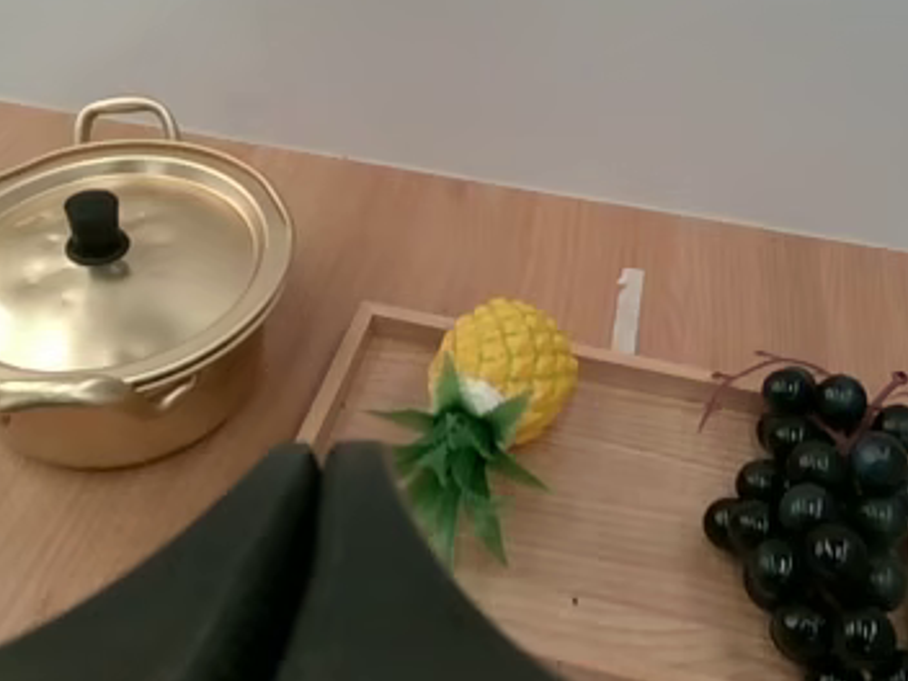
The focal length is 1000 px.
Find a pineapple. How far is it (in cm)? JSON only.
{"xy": [499, 370], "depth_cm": 40.9}
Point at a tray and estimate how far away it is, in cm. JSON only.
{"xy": [615, 607], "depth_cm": 38.7}
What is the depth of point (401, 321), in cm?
48.9
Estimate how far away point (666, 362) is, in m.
0.47
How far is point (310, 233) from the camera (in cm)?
57.8
